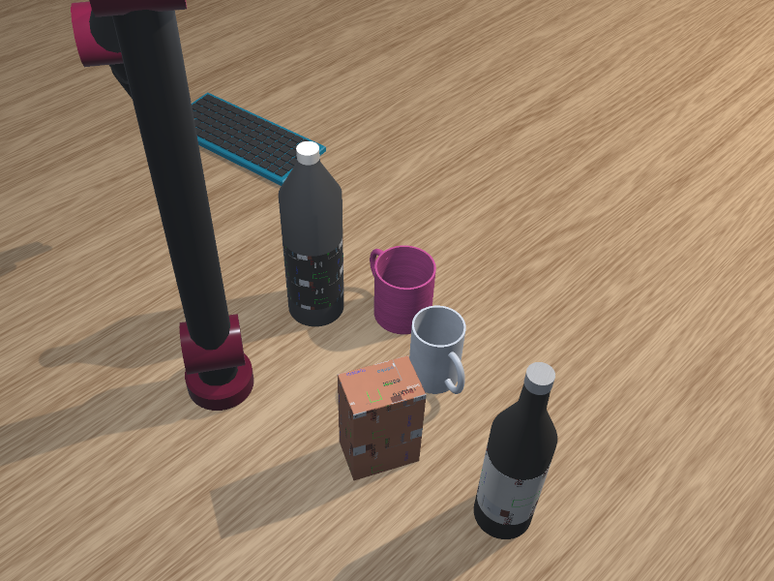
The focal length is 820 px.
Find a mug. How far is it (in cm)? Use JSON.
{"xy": [401, 273], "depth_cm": 129.4}
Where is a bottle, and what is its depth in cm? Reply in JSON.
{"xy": [312, 239], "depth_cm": 113.5}
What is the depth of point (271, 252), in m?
1.380
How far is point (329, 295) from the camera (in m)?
1.231
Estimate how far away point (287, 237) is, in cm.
115.1
